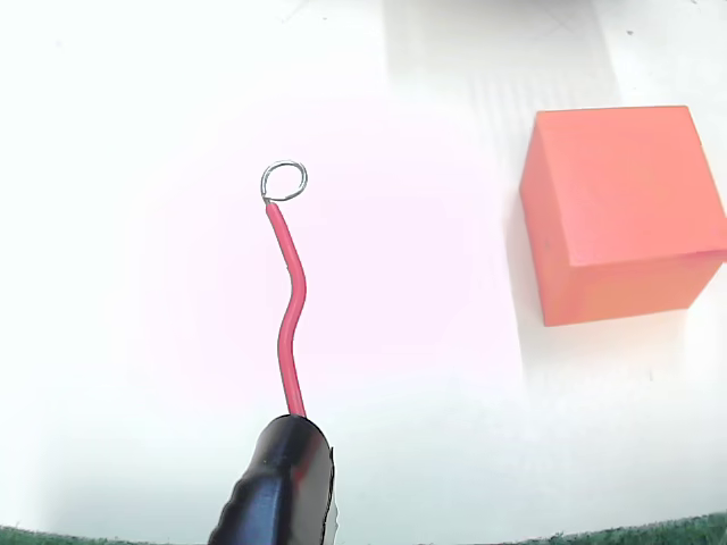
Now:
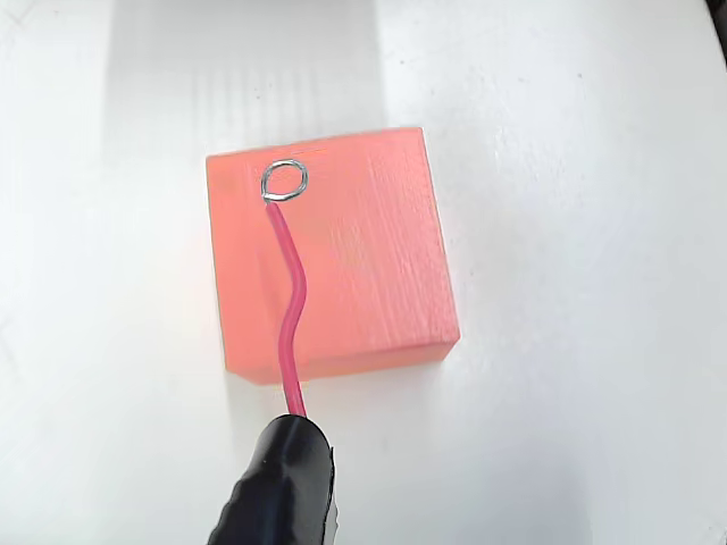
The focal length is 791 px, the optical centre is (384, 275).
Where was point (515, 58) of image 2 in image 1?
[708, 94]
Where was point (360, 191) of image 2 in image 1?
[652, 140]
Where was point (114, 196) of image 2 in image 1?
[409, 165]
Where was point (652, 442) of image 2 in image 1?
out of view
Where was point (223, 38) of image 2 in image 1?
[491, 57]
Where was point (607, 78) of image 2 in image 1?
out of view
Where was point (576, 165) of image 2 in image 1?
out of view
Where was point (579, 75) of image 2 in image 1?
out of view
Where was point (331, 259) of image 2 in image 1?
[639, 182]
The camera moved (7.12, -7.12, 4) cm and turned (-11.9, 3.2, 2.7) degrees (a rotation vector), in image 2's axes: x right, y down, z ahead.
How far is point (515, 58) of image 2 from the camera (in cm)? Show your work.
Match in image 1: (708, 94)
Lens distortion: too large to triangulate
Depth ≈ 23.1 cm
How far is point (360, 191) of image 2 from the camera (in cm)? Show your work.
Match in image 1: (652, 140)
Lens distortion: too large to triangulate
Depth ≈ 17.2 cm
